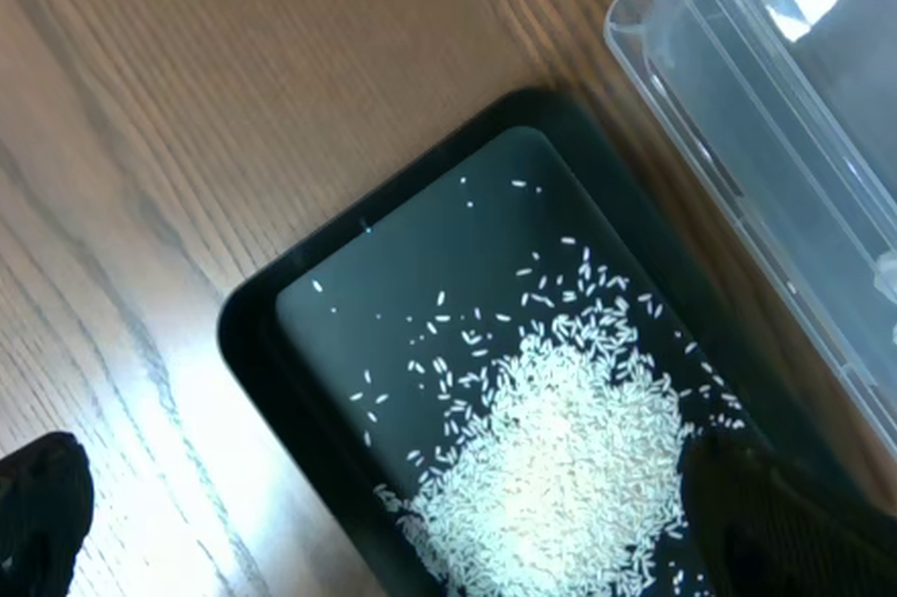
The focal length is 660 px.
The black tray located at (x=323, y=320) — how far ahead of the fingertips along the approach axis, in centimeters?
20.1 cm ahead.
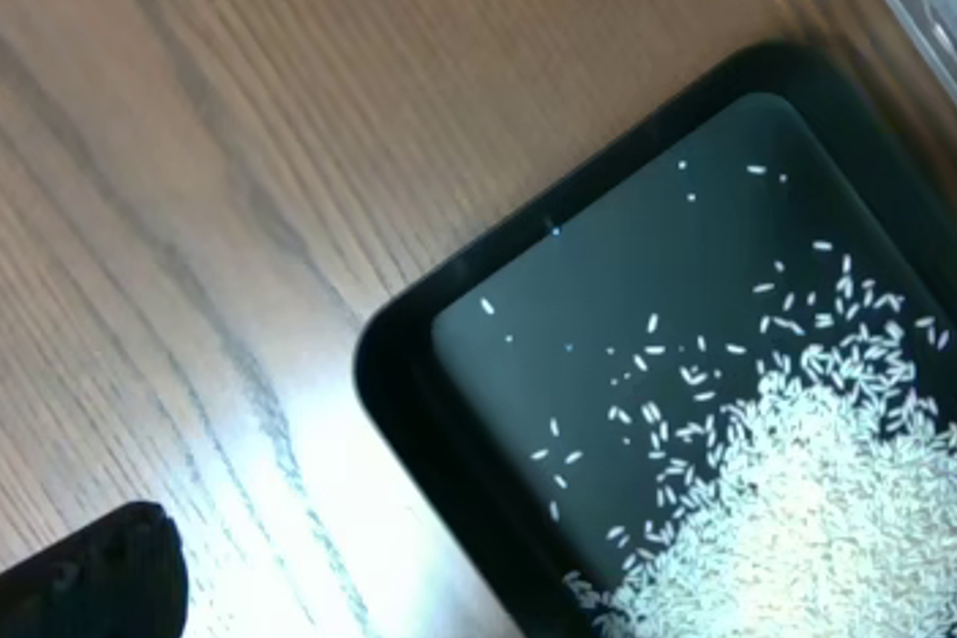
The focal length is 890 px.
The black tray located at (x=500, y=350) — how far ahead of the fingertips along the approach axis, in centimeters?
20.2 cm ahead.
